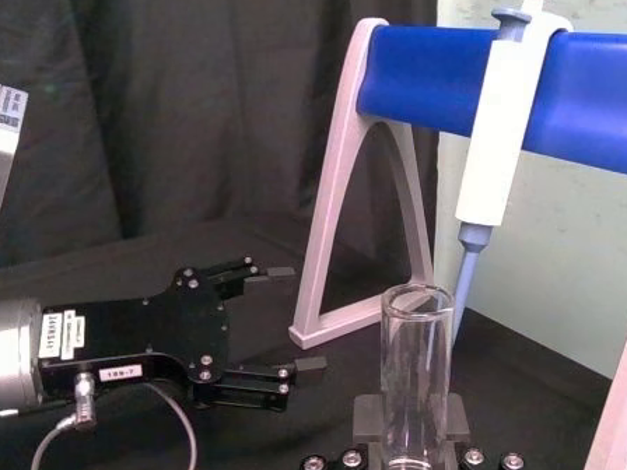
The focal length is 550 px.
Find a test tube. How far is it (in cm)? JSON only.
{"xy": [417, 312], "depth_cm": 13.2}
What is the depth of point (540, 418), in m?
0.428
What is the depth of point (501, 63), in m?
0.299
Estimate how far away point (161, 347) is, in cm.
30.0
